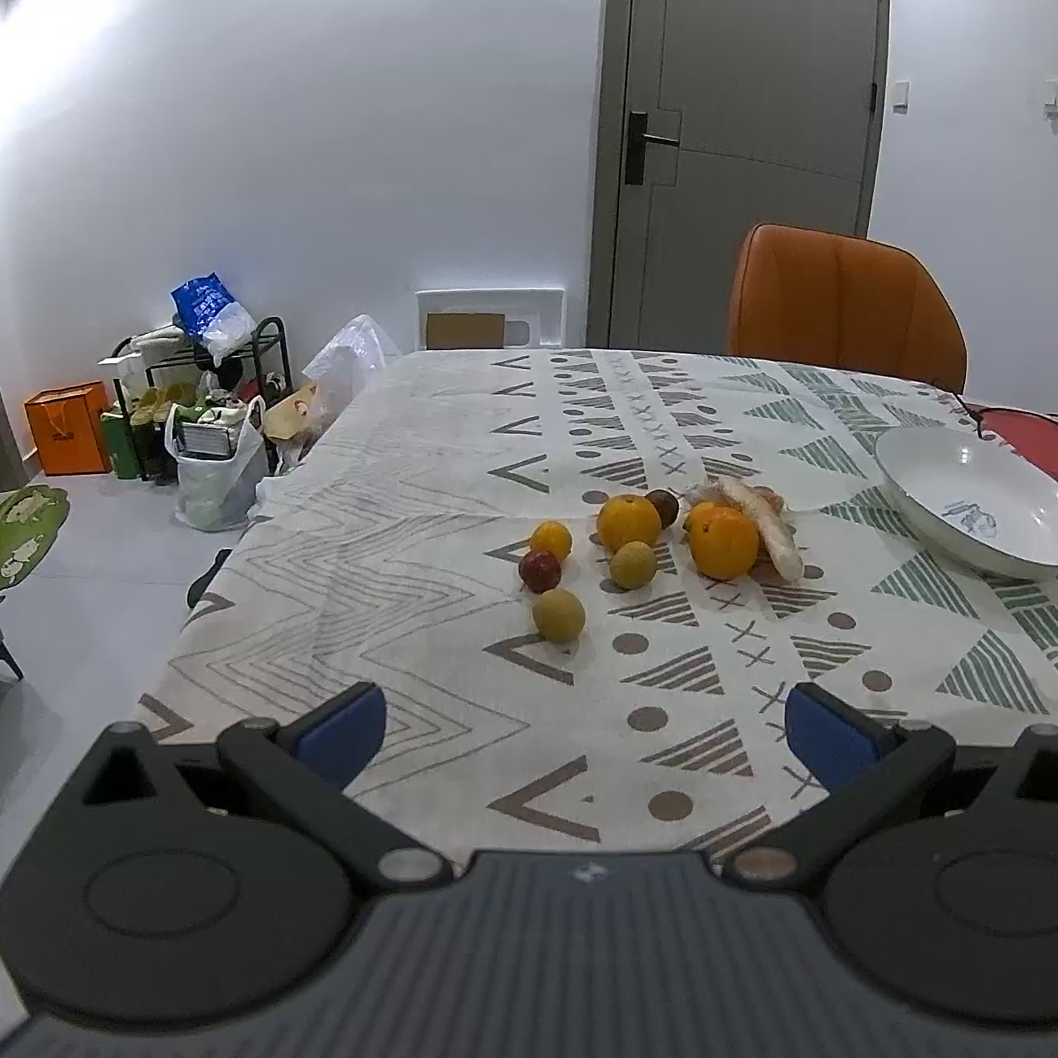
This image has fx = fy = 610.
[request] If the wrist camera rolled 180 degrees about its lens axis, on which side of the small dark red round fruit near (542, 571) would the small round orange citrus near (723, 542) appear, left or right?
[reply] Left
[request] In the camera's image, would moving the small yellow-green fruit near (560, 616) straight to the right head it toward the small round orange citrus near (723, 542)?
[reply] Yes
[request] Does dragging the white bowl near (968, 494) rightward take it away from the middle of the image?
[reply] Yes
